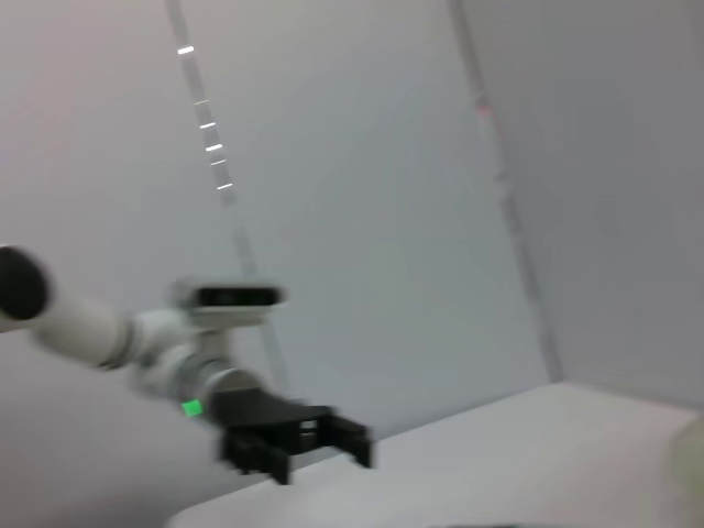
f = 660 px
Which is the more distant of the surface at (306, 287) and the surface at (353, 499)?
the surface at (306, 287)
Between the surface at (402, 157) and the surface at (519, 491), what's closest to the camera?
the surface at (519, 491)
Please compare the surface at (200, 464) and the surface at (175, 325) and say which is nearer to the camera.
the surface at (175, 325)
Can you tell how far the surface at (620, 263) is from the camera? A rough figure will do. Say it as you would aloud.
eighty-two centimetres
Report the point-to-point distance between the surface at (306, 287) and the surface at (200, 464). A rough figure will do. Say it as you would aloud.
twenty-eight centimetres
